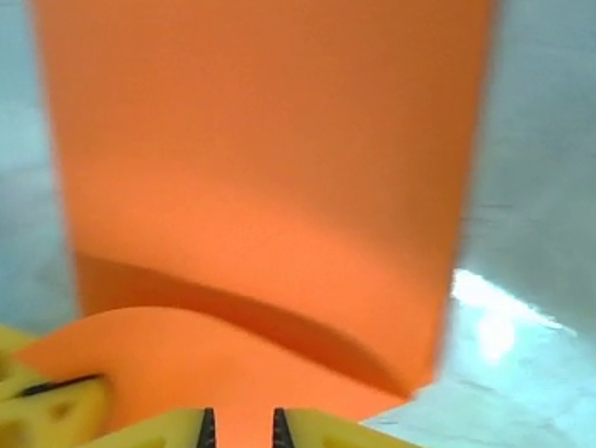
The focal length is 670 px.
**Question:** In this picture, how far from the camera is the paper seen at column 258, row 67?
**Answer:** 11.9 centimeters or so.

**Question:** the depth at the point at column 591, row 171?
**Answer:** Roughly 9.7 centimeters from the viewpoint.

**Question:** What is the depth value of the point at column 407, row 332?
**Answer:** 12.1 centimeters, roughly.

